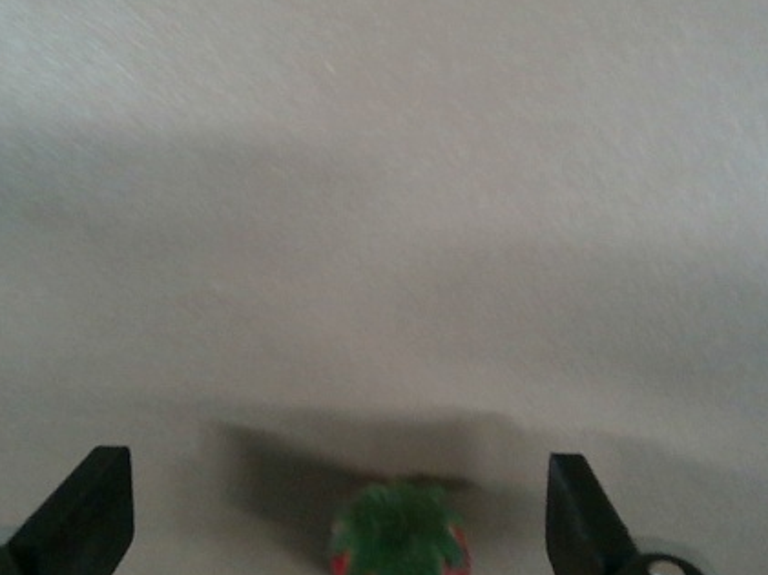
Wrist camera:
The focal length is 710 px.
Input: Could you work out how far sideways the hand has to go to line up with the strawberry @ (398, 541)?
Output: right: 1.3 cm
